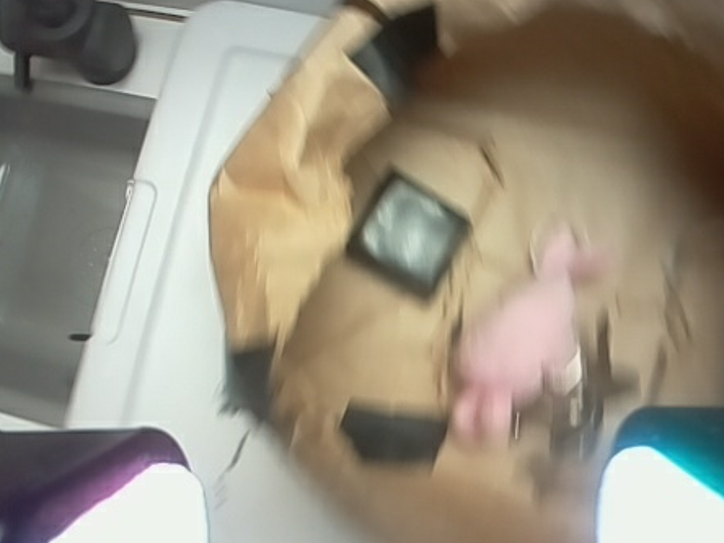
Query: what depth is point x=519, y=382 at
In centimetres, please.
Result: 21.5 centimetres
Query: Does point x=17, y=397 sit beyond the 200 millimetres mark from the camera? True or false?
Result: true
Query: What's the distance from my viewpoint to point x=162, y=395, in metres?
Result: 0.260 metres
